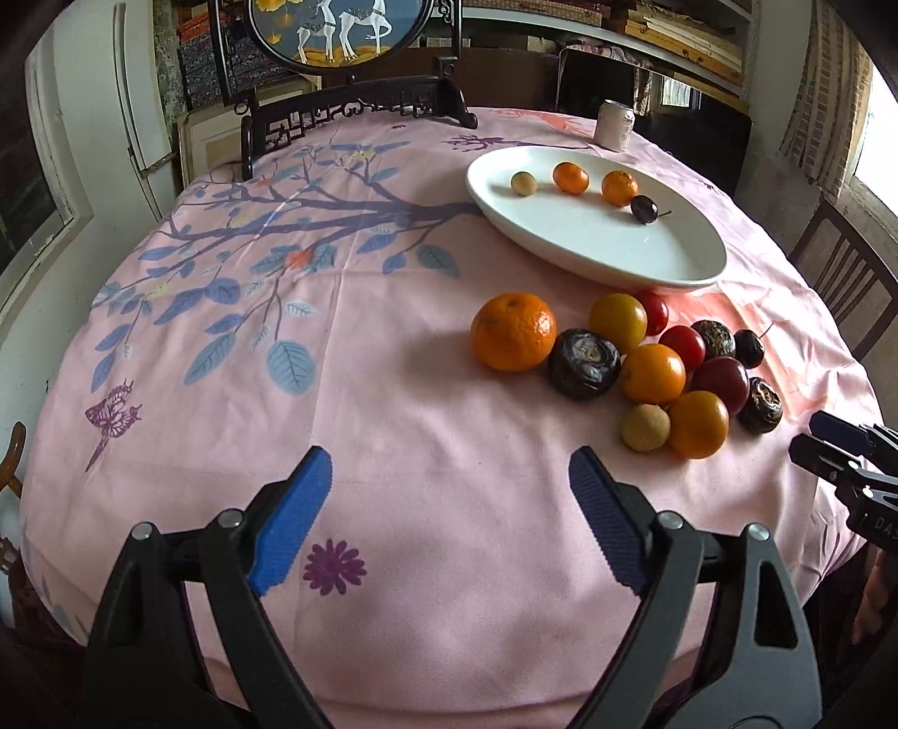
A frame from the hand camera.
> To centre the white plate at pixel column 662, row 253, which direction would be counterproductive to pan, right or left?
Left.
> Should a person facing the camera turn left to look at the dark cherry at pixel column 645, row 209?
Yes.
